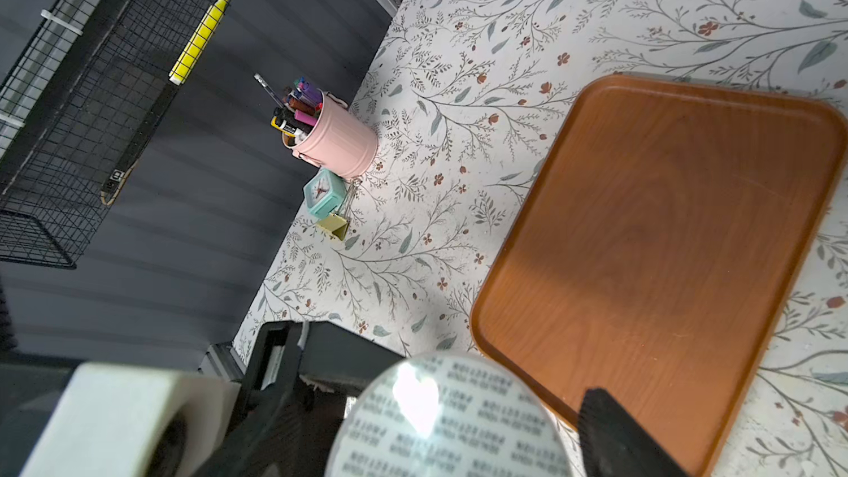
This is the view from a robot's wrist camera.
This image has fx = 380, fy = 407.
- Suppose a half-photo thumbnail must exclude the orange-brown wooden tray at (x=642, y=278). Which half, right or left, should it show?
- left
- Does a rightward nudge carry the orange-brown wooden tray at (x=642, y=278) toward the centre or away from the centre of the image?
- away from the centre
